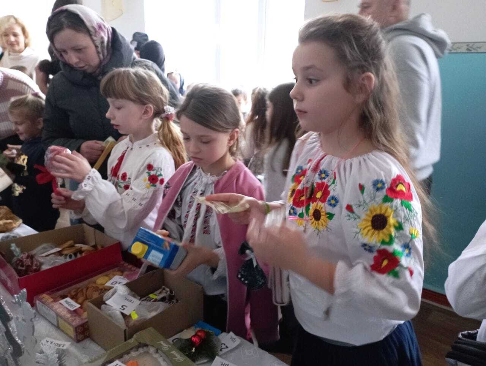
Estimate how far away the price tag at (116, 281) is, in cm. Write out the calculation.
Endpoints: (104, 285), (127, 280)
Actual size: about 7.7 cm
Size in pixels = sqrt((127 - 104)^2 + (285 - 280)^2) = 24 px
Focal length: about 380 px
Distance = focal length * actual size / size in pixels = 380 * 7.7 / 24 = 121.9 cm
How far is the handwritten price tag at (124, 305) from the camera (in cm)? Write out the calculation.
Endpoints: (112, 296), (135, 309)
Actual size: about 7.3 cm
Size in pixels = sqrt((135 - 112)^2 + (309 - 296)^2) = 26 px
Distance = focal length * actual size / size in pixels = 380 * 7.3 / 26 = 106.7 cm
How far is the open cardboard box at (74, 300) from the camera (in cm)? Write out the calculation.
Endpoints: (36, 309), (137, 269)
Actual size: about 31.1 cm
Size in pixels = sqrt((137 - 36)^2 + (309 - 269)^2) = 109 px
Distance = focal length * actual size / size in pixels = 380 * 31.1 / 109 = 108.4 cm
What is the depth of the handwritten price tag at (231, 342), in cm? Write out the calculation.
Endpoints: (219, 340), (241, 340)
Actual size: about 5.9 cm
Size in pixels = 241 - 219 = 22 px
Distance = focal length * actual size / size in pixels = 380 * 5.9 / 22 = 101.9 cm
